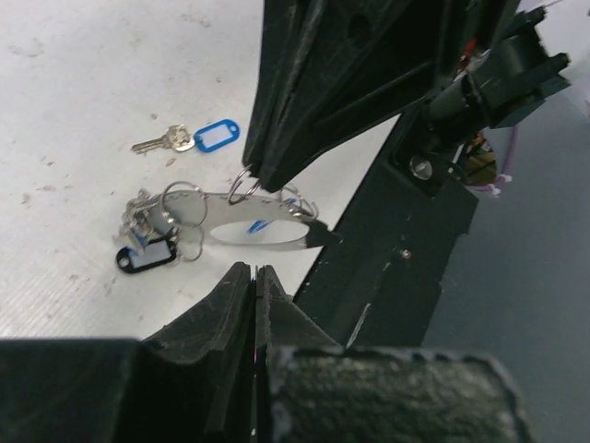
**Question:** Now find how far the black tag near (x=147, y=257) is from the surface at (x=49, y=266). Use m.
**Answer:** I get 0.069 metres.

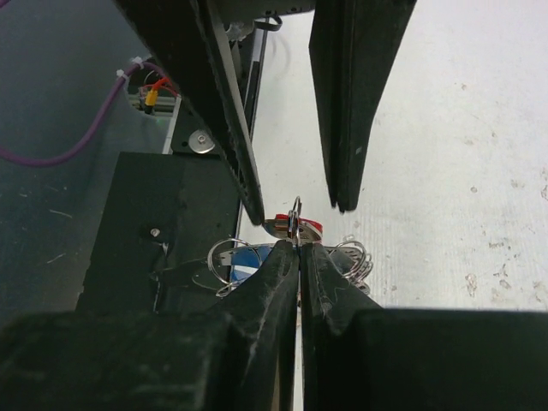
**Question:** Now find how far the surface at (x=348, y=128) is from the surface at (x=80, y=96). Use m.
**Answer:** I get 0.424 metres.

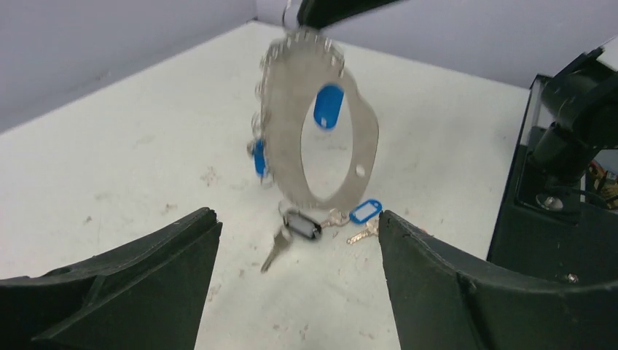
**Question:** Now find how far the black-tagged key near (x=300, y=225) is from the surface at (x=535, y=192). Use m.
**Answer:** I get 0.312 metres.

